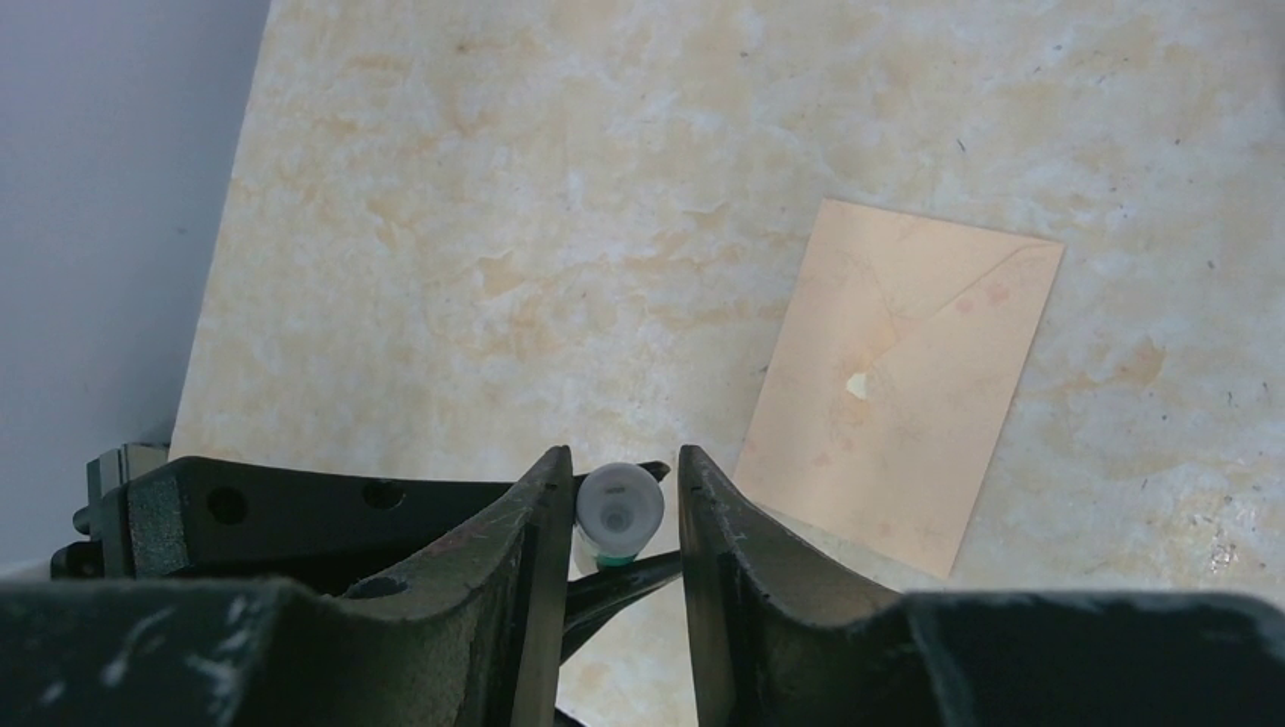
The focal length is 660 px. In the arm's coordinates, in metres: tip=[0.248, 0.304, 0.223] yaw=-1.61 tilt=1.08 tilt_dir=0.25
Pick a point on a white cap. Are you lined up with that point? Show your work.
White cap: at (617, 500)
Spot straight below the gripper: (820, 458)
Offset right in the picture: about -0.004 m
Offset up in the picture: about -0.010 m
Picture right, in the arm's axes = (cos(yaw), sin(yaw)) = (cos(-1.61), sin(-1.61)) = (-0.039, -0.999)
Picture up, in the arm's axes = (-sin(yaw), cos(yaw)) = (0.999, -0.039)
Move = offset right * picture right + offset up * picture up = -0.004 * (-0.039, -0.999) + (-0.010) * (0.999, -0.039) = (-0.010, 0.004) m
Goal = tip + move = (0.248, 0.304) + (-0.010, 0.004) = (0.238, 0.308) m
Distance to move = sqrt((-0.010)^2 + 0.004^2) = 0.011 m
Lined up (within 0.02 m)? 0.011 < 0.02, so yes
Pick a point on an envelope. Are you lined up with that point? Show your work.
Envelope: at (922, 291)
Spot straight below the gripper: (820, 458)
Offset right in the picture: about 0.052 m
Offset up in the picture: about 0.080 m
Picture right, in the arm's axes = (cos(yaw), sin(yaw)) = (cos(-1.61), sin(-1.61)) = (-0.039, -0.999)
Picture up, in the arm's axes = (-sin(yaw), cos(yaw)) = (0.999, -0.039)
Move = offset right * picture right + offset up * picture up = 0.052 * (-0.039, -0.999) + 0.080 * (0.999, -0.039) = (0.078, -0.055) m
Goal = tip + move = (0.248, 0.304) + (0.078, -0.055) = (0.326, 0.249) m
Distance to move = sqrt(0.078^2 + (-0.055)^2) = 0.095 m
Lined up (within 0.02 m)? 0.095 >= 0.02, so no
